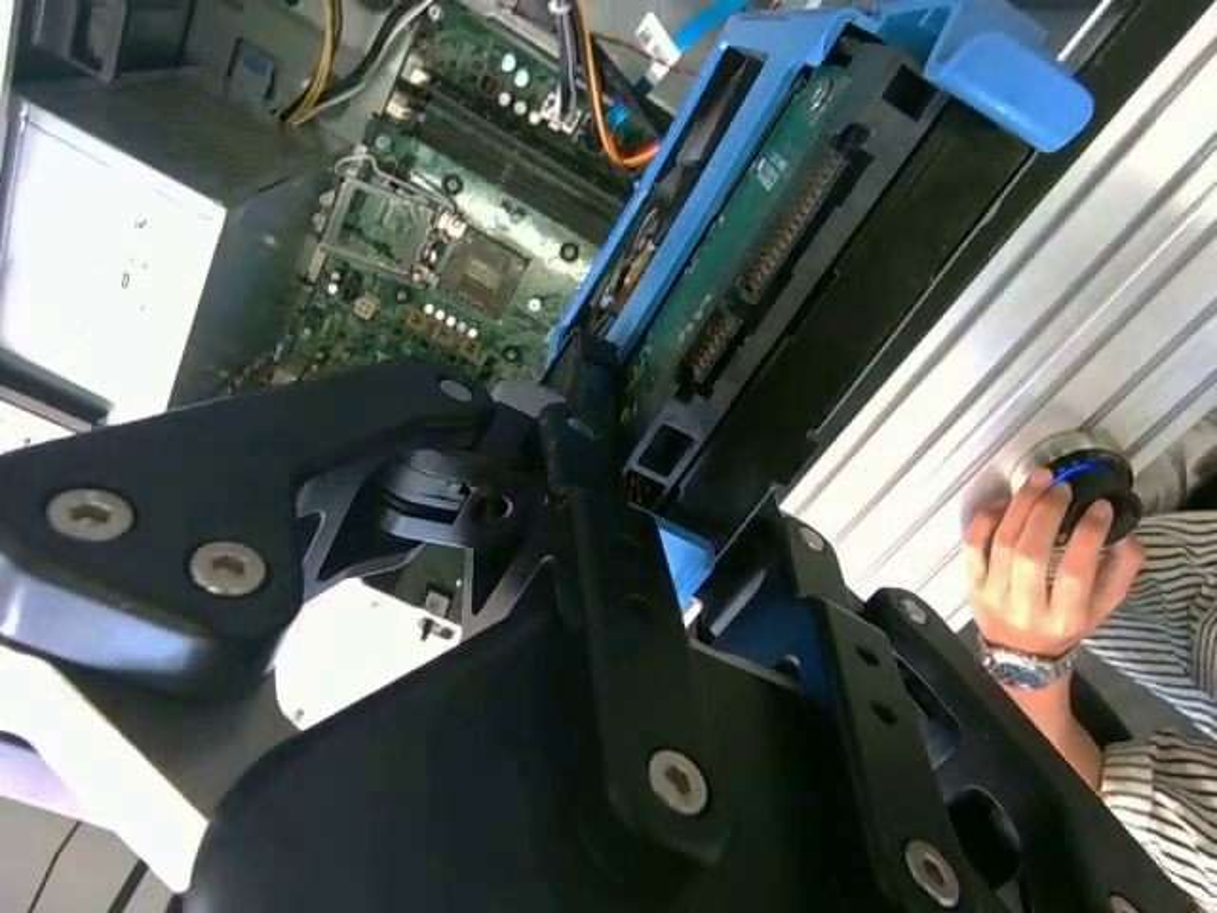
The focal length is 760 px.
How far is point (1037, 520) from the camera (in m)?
0.476
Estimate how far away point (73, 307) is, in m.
0.317
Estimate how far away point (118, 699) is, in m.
0.065
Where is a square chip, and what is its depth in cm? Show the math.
Location: (483, 271)
Opposite edges: (450, 253), (515, 290)
Size in pixels = √((515 − 450)² + (290 − 253)²) = 75 px
Real size ≈ 4.3 cm
Depth = focal length × real size / size in pixels = 760 × 4.3 / 75 = 43.6 cm
